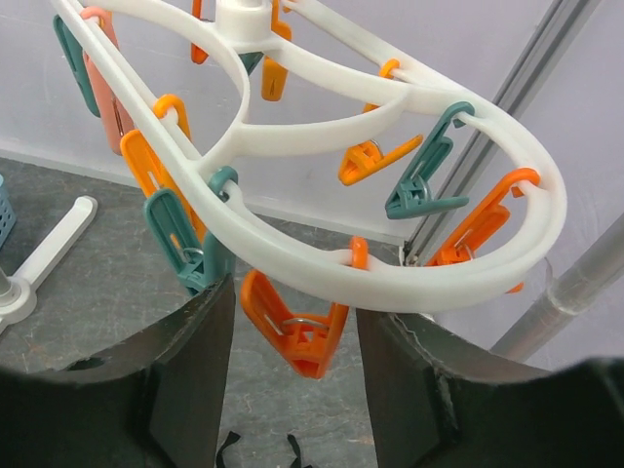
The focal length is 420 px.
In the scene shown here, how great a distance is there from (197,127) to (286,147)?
0.538m

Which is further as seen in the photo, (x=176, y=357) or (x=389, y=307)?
(x=389, y=307)

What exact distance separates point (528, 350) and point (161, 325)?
265 millimetres

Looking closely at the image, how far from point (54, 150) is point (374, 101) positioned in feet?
2.327

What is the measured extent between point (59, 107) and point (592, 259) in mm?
709

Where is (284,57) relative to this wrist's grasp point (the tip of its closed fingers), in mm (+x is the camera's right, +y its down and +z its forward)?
(-6, -97, 39)

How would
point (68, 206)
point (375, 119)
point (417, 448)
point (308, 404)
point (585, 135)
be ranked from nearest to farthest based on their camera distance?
point (417, 448)
point (375, 119)
point (585, 135)
point (308, 404)
point (68, 206)

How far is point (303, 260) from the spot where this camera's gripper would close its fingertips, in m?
0.048

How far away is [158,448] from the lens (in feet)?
0.221

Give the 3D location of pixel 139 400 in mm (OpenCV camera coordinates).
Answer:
(-25, 24, 59)

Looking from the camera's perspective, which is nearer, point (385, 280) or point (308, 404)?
point (385, 280)

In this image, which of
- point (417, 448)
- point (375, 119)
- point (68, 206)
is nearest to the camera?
point (417, 448)

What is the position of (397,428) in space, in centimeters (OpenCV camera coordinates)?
(1.7, 4.0, 8.6)

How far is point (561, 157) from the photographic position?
0.421 m

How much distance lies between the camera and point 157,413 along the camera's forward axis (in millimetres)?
66

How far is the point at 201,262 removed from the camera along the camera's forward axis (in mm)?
149

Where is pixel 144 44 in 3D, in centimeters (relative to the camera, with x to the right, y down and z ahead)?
(-22.1, -25.0, 54.7)

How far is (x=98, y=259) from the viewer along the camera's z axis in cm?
60.7

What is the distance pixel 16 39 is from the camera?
1.842 feet

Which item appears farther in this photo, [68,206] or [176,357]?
[68,206]

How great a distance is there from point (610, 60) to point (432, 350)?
42.6 centimetres

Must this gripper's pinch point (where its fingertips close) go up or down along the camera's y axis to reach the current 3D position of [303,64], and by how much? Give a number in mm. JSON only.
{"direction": "up", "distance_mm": 90}

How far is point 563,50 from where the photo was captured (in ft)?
1.502

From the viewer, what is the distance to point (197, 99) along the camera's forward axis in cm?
60.1

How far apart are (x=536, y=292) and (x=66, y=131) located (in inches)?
27.70

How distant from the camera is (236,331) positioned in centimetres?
57.8

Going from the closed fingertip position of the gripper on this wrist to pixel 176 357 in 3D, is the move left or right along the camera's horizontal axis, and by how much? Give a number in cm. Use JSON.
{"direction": "left", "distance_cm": 1.9}
